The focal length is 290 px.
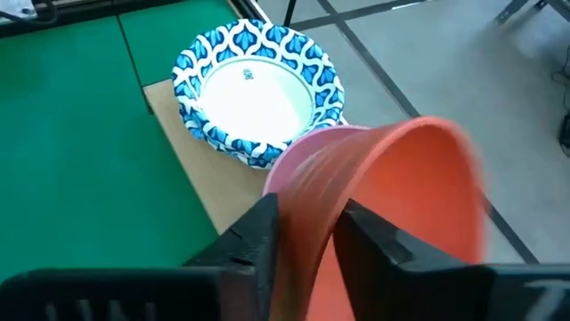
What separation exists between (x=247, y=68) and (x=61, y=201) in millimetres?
257

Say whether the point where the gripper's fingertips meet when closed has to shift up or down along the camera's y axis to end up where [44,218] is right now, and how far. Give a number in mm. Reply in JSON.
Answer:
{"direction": "down", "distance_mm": 42}

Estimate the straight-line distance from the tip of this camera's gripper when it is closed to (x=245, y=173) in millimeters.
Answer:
220

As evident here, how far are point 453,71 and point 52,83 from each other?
6.918 ft

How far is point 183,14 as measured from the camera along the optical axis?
461mm

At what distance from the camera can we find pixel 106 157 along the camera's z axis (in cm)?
34.0

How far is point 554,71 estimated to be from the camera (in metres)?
2.081

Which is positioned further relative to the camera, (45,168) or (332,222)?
(45,168)

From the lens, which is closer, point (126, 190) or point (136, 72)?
point (126, 190)

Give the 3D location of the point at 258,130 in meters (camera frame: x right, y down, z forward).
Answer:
(-0.030, -0.037, 0.350)

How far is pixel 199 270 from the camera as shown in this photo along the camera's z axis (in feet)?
0.114

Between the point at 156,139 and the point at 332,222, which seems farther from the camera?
the point at 156,139

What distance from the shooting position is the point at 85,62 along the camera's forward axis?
0.387m

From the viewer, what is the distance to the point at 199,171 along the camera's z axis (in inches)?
12.29

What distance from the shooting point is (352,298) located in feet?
0.283

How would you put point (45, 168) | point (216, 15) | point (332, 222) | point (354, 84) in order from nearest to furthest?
point (332, 222)
point (45, 168)
point (216, 15)
point (354, 84)

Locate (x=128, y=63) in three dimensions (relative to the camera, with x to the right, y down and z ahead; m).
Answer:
(-0.216, -0.136, 0.401)

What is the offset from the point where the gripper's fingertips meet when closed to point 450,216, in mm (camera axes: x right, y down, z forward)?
(77, 10, 42)

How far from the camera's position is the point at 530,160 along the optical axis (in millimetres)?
1675

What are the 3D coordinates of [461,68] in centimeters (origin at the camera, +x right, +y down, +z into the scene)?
(118.0, -61.5, 189.9)

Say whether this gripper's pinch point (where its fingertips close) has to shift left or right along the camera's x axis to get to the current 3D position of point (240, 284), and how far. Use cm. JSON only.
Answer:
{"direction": "left", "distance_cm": 1.7}

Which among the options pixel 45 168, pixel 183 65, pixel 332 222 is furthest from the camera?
pixel 45 168

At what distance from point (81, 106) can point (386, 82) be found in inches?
64.23

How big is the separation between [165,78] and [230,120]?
137 mm

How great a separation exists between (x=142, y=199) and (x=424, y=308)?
334 millimetres

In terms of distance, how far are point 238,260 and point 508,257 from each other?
1768mm

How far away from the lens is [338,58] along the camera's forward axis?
1.691m
